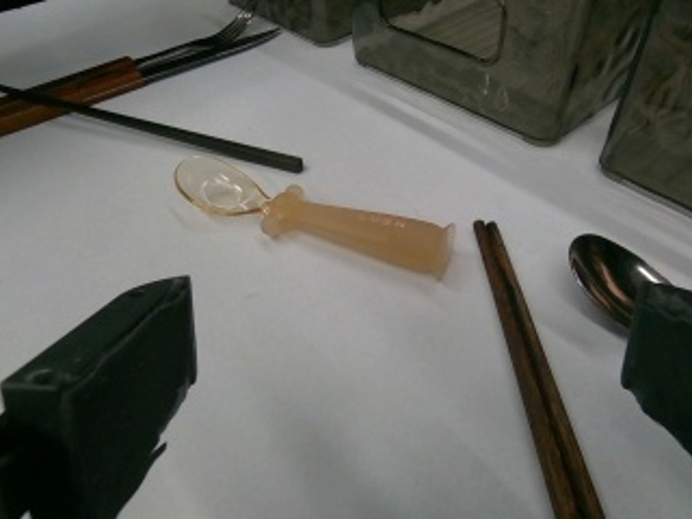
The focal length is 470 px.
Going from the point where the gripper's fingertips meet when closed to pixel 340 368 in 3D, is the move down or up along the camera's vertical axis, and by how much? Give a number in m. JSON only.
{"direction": "down", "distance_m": 0.030}

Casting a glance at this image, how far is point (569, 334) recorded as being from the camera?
15.4 centimetres

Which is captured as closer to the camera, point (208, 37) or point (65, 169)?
point (65, 169)

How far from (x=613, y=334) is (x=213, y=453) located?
5.22 inches

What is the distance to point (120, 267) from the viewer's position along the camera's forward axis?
0.663 feet

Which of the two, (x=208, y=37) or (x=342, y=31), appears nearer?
(x=342, y=31)

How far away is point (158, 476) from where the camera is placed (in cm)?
13.9

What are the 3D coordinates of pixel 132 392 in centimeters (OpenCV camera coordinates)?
(-3.1, 1.9, 6.9)

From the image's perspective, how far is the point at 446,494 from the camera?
126 mm

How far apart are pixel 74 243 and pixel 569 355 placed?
0.210 meters

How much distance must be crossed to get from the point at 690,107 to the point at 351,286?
139 millimetres

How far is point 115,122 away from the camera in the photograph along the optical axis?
0.281 metres

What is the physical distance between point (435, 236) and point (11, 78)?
13.81 inches

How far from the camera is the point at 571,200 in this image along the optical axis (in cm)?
19.6

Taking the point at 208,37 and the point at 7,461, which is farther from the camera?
the point at 208,37

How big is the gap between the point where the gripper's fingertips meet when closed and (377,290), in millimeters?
65

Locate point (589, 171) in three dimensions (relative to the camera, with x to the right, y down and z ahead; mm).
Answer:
(109, -39, 207)

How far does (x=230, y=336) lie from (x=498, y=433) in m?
0.096

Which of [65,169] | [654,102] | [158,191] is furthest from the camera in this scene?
[65,169]

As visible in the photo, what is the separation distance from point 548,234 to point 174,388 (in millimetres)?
155

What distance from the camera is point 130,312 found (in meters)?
0.073

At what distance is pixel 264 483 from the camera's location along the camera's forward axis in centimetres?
13.4

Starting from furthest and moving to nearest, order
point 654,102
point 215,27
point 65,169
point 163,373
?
point 215,27, point 65,169, point 654,102, point 163,373

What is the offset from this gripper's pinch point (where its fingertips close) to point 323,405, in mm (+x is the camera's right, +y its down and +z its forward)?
(-19, 39, 36)

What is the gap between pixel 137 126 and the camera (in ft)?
0.898

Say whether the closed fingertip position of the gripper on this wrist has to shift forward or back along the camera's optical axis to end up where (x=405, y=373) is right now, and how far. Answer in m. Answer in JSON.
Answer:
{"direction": "forward", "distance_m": 0.040}

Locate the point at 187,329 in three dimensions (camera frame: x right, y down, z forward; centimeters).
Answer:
(-2.8, 1.2, 8.4)
